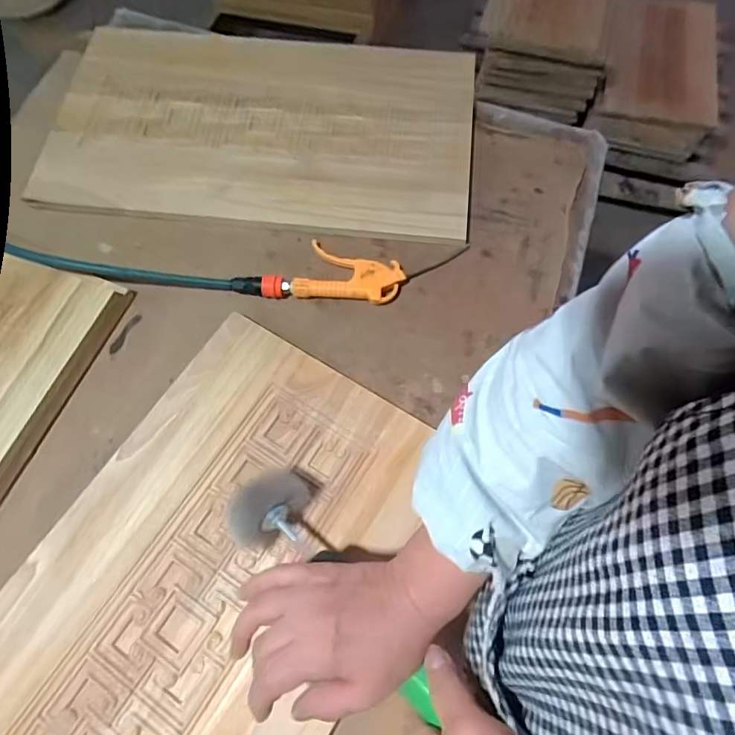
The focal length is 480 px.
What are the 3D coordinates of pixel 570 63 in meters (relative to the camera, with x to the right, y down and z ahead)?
(0.513, -0.766, 1.221)

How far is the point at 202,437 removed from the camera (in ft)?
1.659

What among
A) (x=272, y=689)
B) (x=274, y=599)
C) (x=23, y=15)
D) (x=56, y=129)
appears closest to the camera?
(x=272, y=689)

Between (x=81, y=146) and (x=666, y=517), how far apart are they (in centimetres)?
75.9

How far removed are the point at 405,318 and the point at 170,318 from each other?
0.282 metres

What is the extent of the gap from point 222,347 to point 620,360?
425mm

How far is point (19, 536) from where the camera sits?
0.484m

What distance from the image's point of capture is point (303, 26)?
1742 mm

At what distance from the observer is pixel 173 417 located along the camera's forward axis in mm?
510

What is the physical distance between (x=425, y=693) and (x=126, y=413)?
0.405 meters

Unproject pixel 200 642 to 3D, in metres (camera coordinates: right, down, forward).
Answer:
(-0.152, 0.250, 0.441)

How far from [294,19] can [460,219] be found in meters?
1.555

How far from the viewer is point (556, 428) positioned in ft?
0.853

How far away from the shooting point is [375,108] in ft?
2.195

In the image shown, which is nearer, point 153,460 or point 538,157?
point 153,460

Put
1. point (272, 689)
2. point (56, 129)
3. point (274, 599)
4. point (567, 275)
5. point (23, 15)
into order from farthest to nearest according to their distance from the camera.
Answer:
1. point (23, 15)
2. point (56, 129)
3. point (567, 275)
4. point (274, 599)
5. point (272, 689)

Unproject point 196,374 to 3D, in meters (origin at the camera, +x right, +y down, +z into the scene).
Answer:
(-0.186, 0.008, 0.528)

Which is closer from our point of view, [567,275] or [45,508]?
[45,508]

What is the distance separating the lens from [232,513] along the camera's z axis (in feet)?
1.426

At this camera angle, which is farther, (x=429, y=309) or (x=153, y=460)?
(x=429, y=309)

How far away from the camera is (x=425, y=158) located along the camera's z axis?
63.8 centimetres

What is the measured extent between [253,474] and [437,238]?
0.353 m

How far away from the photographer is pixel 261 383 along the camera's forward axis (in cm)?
53.0
